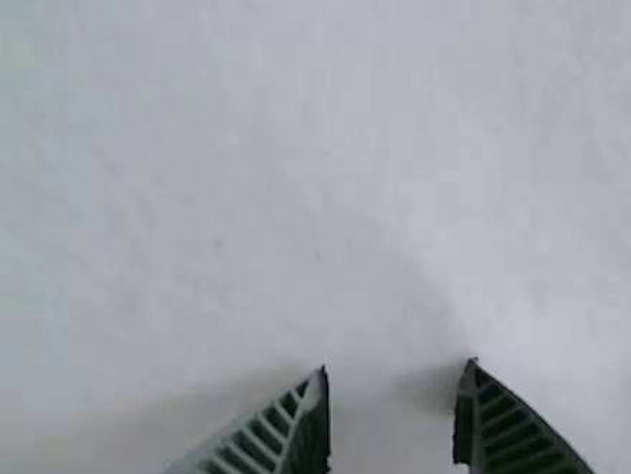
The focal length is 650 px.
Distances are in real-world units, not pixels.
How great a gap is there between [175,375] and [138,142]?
0.045 m

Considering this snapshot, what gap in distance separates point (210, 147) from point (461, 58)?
0.048 meters

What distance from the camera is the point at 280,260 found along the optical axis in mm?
124

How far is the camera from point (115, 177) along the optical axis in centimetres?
12.6

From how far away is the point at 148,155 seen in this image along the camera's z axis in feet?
0.408

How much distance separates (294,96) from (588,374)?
7.6 centimetres

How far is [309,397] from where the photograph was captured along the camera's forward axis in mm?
111

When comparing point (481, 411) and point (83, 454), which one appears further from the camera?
point (83, 454)

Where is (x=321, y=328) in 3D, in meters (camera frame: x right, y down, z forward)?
(0.001, 0.018, 0.124)

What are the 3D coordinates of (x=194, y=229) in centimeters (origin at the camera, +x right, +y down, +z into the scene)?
(-2.3, -0.1, 12.5)

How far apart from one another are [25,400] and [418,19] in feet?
0.346

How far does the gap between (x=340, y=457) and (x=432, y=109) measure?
0.227ft

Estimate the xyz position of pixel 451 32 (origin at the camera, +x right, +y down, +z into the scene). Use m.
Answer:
(0.024, -0.036, 0.116)

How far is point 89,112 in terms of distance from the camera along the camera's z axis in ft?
0.409

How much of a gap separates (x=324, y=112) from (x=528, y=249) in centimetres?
4.5

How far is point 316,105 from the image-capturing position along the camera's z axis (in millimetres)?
120

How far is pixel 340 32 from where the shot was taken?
0.387ft

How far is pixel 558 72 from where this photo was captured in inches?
4.50

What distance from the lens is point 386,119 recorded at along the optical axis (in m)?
0.119
